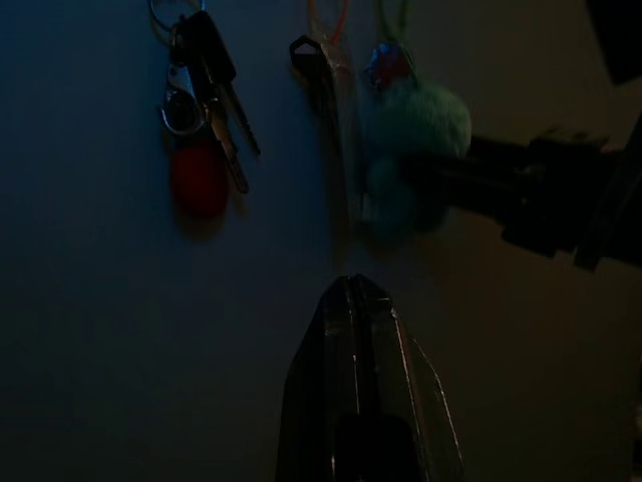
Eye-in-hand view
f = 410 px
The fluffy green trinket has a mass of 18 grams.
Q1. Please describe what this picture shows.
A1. The picture shows several sets of keys and trinkets hanging against a plain surface, with a dark gripper pointing up from the bottom and a dark mechanical device reaching in from the right.

Q2. i need the depth for the spot at column 365, row 140
Round it. Spell it out.
A2. Twenty-four centimetres.

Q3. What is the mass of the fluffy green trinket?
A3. The fluffy green trinket has a mass of 18 grams.

Q4. what is distance of the keys seen at column 200, row 109 to the camera
Round it. Spell it out.
A4. Eighteen centimetres.

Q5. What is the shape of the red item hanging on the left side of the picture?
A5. The red item is rounded, resembling a ball.

Q6. Does the camera see the spot at column 355, row 297 at a greater distance than the spot at column 328, row 390? Answer yes or no.
A6. Yes.

Q7. From the spot at column 340, row 411, how far is the keys seen at column 200, row 109? Round it. Spell it out.
A7. Fifteen centimetres.

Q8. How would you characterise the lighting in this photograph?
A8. Very dim and underexposed.

